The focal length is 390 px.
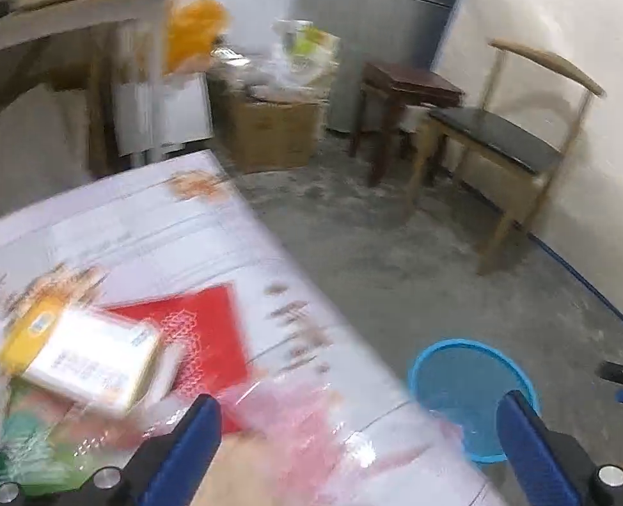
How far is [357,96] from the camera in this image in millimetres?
1652

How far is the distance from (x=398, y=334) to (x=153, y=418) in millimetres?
835

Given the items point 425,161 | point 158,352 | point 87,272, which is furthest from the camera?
point 425,161

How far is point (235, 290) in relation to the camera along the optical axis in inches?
13.97

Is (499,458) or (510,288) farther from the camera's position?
(510,288)

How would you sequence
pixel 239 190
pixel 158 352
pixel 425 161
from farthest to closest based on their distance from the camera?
pixel 239 190 > pixel 425 161 > pixel 158 352

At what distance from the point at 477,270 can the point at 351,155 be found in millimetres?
804

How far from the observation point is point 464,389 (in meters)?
0.733

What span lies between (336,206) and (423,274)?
16.05 inches

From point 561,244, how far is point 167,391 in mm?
1505

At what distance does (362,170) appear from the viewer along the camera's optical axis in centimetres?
164.0

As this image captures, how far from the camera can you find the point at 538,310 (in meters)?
1.100

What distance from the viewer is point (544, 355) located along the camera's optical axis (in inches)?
37.42

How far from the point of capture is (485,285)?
3.810 feet

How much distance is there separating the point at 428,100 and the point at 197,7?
1093 millimetres

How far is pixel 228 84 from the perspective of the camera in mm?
1463

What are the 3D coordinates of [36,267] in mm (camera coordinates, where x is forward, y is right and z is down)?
(352, -302, 6)

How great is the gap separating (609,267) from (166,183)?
1.437 metres

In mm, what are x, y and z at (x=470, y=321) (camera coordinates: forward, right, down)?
(1031, 446, 189)

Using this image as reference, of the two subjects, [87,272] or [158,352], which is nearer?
[158,352]

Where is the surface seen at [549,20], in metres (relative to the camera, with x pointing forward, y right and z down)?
(1.132, 0.875, -0.949)

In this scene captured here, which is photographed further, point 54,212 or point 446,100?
point 446,100

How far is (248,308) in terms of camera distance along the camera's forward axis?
340 mm
